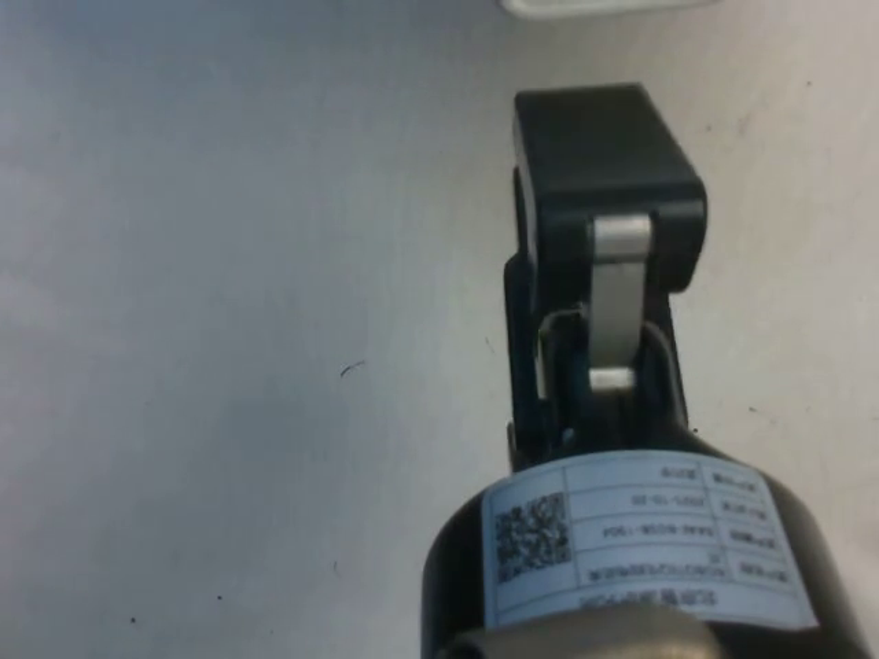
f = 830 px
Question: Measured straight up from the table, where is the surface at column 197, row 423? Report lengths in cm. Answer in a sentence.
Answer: It's 0.0 centimetres up.

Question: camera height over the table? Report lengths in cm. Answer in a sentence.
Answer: The camera is at 45.1 centimetres.

